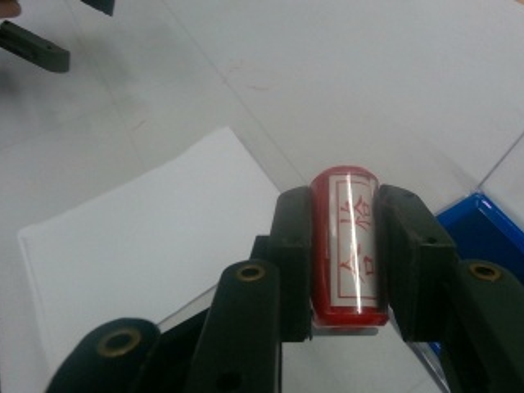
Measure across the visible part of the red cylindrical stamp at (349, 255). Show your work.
Physical size ≈ 4.1 cm
Opposite edges: (348, 167), (350, 326)
Size in the image = sqrt((350 - 348)^2 + (326 - 167)^2) = 159 px
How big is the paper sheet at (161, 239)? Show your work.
Physical size ≈ 15.4 cm
Opposite edges: (37, 302), (270, 184)
Size in the image = sqrt((270 - 37)^2 + (302 - 184)^2) = 261 px
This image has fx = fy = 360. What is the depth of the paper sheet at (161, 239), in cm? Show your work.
Depth = focal length * physical size / size in the image = 360 * 15.4 / 261 = 21.2 cm
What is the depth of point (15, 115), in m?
0.303
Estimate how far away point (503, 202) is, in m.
0.228
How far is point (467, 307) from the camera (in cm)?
6.3
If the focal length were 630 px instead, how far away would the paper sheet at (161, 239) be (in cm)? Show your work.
Depth = focal length * physical size / size in the image = 630 * 15.4 / 261 = 37.2 cm
